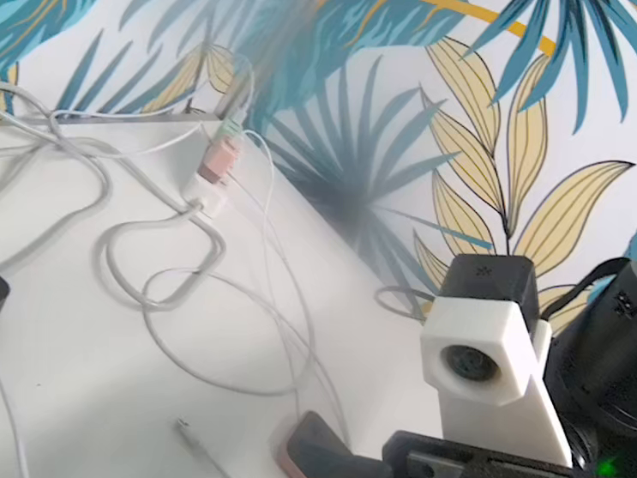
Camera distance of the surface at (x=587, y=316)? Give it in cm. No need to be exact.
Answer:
29 cm
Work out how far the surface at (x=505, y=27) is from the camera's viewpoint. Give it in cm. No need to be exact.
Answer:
80 cm
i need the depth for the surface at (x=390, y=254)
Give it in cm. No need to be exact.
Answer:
93 cm
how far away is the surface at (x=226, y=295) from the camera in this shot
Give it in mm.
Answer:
604 mm
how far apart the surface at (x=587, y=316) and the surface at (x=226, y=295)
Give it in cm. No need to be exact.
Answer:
39 cm
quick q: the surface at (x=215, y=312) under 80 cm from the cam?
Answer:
yes
